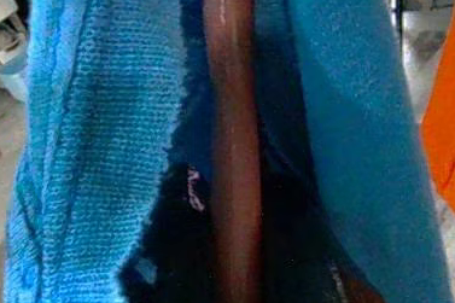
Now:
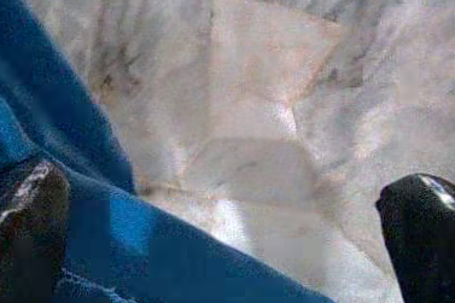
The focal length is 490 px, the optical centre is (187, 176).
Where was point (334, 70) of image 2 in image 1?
hidden
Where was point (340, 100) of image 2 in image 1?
out of view
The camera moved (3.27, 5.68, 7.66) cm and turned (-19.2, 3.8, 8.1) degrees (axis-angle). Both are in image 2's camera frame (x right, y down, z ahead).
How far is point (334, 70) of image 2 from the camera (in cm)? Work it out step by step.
In image 1: hidden, so can't triangulate
Estimated depth ≈ 84.7 cm
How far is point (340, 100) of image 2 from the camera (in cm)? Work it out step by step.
In image 1: out of view, so can't triangulate
Estimated depth ≈ 81.9 cm
